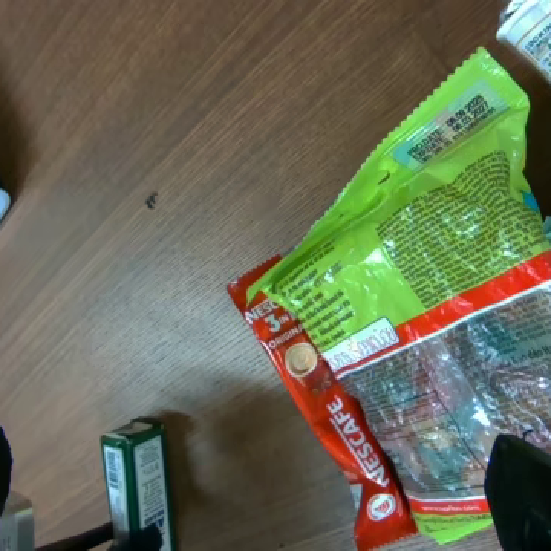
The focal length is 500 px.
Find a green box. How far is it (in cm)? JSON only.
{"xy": [135, 446], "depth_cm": 30.1}
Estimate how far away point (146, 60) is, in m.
0.307
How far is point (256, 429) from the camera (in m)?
0.292
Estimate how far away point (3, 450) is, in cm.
9.3
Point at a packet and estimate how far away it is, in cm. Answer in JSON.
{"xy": [430, 293], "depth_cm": 18.9}
